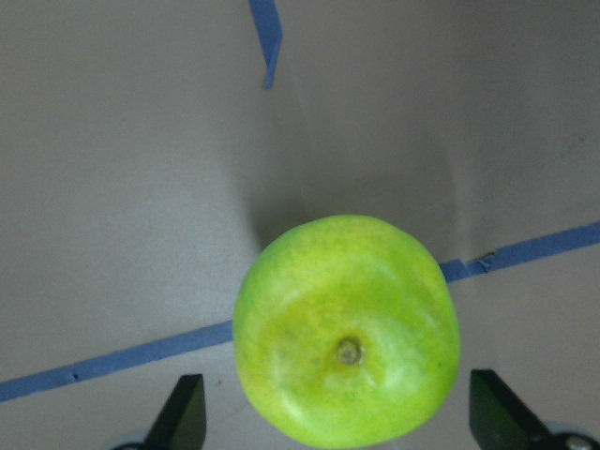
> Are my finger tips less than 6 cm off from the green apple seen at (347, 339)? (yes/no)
Yes.
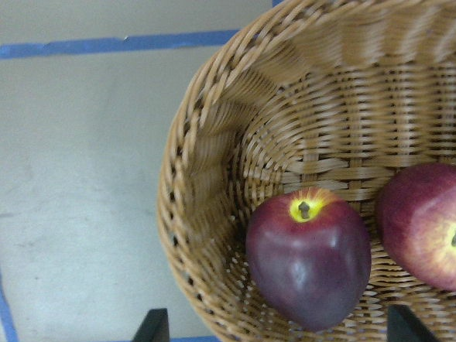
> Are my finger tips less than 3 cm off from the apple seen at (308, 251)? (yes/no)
No.
